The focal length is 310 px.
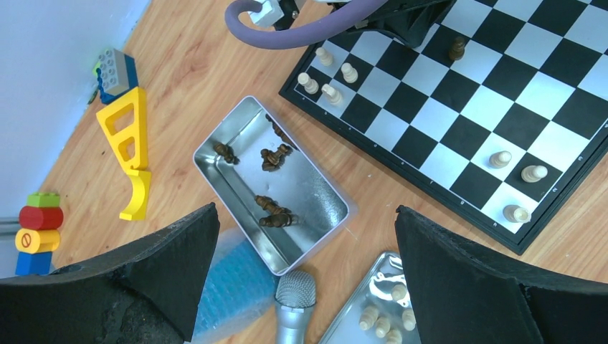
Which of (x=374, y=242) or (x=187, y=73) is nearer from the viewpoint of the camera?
(x=374, y=242)

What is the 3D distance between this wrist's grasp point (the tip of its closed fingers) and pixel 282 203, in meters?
0.252

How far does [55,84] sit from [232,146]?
1.094ft

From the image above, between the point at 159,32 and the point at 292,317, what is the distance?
1.564ft

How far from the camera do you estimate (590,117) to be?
280 millimetres

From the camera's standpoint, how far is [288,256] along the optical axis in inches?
15.34

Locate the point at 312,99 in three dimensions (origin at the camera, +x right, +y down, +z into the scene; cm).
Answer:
(0.3, -9.0, 37.5)

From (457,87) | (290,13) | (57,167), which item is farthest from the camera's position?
(57,167)

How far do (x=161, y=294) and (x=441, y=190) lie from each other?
290 mm

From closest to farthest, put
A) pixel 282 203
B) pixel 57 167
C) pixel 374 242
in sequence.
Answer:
pixel 374 242
pixel 282 203
pixel 57 167

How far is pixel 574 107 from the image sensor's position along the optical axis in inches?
11.22

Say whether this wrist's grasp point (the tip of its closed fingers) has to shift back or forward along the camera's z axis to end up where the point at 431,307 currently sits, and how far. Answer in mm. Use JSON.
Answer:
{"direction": "back", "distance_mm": 43}

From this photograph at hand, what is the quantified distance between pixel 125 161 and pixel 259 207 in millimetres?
241

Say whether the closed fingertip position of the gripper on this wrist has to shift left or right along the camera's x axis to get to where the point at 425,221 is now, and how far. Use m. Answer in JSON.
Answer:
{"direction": "right", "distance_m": 0.045}

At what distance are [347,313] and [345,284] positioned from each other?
0.033 metres

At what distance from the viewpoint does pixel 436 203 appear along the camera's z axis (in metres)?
0.337

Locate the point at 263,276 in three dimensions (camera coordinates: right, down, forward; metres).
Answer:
(-0.052, 0.114, 0.348)

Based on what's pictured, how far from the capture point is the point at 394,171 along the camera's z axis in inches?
13.23

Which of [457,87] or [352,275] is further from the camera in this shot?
[352,275]

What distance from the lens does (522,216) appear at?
0.268 m

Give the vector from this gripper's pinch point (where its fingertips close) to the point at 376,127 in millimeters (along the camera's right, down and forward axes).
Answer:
(75, -70, 197)

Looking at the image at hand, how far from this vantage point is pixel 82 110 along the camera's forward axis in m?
0.550

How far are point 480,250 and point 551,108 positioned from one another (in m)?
0.280

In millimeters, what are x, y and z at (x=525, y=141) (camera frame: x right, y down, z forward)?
(208, -32, 296)

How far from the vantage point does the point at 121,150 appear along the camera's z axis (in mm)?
489

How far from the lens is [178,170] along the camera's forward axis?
1.514 ft

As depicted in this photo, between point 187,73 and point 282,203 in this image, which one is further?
point 187,73
